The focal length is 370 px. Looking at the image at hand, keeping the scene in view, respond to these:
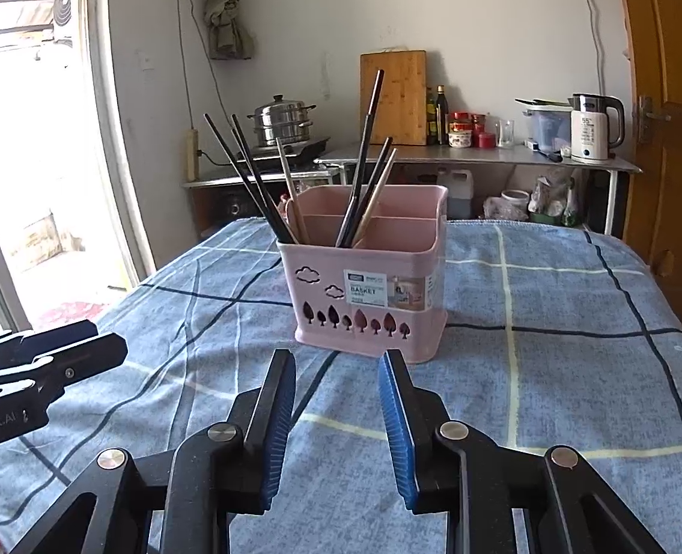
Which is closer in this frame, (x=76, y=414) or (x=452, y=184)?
(x=76, y=414)

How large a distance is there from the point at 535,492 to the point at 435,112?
5.438 feet

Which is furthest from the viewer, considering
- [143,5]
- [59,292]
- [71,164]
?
[71,164]

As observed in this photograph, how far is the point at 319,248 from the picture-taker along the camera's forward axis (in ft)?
1.053

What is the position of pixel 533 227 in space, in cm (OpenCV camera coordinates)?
(33.1, -8.3, 57.1)

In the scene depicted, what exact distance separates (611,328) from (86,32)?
1782 mm

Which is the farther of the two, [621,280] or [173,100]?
[173,100]

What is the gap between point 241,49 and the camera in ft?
5.227

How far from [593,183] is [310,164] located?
1237 millimetres

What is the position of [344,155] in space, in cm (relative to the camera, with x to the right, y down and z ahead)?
(1.2, -46.0, 135.8)

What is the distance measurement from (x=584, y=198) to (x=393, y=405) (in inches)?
66.75

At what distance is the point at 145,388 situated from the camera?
0.322 m

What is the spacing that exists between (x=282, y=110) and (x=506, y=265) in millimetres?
1263

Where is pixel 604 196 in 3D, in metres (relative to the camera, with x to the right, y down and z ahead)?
(1.078, -0.320, 1.206)

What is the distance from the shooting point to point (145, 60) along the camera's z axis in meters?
1.192

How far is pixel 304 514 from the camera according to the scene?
0.204m

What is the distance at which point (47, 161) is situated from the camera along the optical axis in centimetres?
262.7

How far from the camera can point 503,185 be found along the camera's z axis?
61.11 inches

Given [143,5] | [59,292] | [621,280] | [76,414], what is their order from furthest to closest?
[59,292]
[143,5]
[621,280]
[76,414]

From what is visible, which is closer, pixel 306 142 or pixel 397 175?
pixel 306 142

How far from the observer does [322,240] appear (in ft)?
1.205

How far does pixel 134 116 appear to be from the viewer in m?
1.225

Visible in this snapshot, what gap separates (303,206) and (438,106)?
1.354 metres
